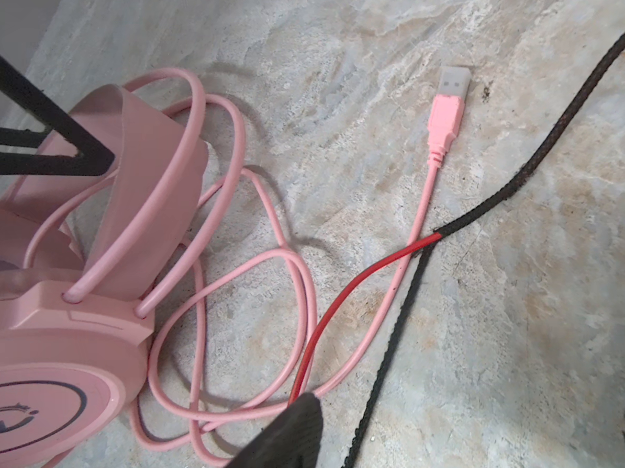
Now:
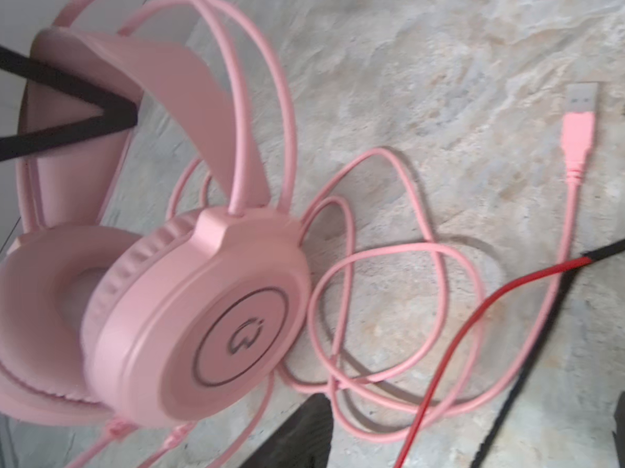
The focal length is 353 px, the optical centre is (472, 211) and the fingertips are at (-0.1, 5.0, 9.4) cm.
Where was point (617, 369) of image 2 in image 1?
[486, 339]
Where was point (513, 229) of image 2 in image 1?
[390, 220]
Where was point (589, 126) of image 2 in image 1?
[454, 110]
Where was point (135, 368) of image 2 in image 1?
out of view
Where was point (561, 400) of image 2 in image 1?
[440, 378]
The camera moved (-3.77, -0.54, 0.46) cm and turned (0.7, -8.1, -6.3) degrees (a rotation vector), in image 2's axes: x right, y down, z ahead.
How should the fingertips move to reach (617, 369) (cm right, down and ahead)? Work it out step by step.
In image 1: (486, 339)
Lens distortion: small
With the camera's turn undone = (486, 339) rotated by (-0.7, 8.1, 6.3) degrees = (522, 349)
Shift in x = 522 - 617 = -95 px
Pixels from centre = 522 - 472 = 50 px
Depth = (focal length * move right - pixels from centre * move ahead) / shift = (353 * (-3.77) - 50 * 0.46) / (-95) = (-1330.81 - 23) / (-95) = -1353.81 / (-95) = 14.3 cm
Right of the camera ~ 5.8 cm
Down from the camera ~ 5.9 cm
From the fingertips = (right, down, depth) - fingertips = (5.8, 5.9, 14.3) - (-0.1, 5.0, 9.4) = (5.9, 0.9, 4.9) cm
Would closing now pinch that exact spot? no
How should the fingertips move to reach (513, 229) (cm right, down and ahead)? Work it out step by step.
In image 1: (390, 220)
Lens distortion: small
With the camera's turn undone = (390, 220) rotated by (-0.7, 8.1, 6.3) degrees = (440, 218)
Shift in x = 440 - 513 = -73 px
Pixels from centre = 440 - 472 = -32 px
Depth = (focal length * move right - pixels from centre * move ahead) / shift = (353 * (-3.77) - (-32) * 0.46) / (-73) = (-1330.81 - (-14.72)) / (-73) = -1316.09 / (-73) = 18.0 cm
Right of the camera = (x - centre x) * depth / focal length = (513 - 472) * 18.0 / 353 = 2.1 cm
Down from the camera = (y - centre y) * depth / focal length = (229 - 211) * 18.0 / 353 = 0.9 cm
From the fingertips = (right, down, depth) - fingertips = (2.1, 0.9, 18.0) - (-0.1, 5.0, 9.4) = (2.2, -4.1, 8.6) cm
Would closing now pinch that exact spot? no
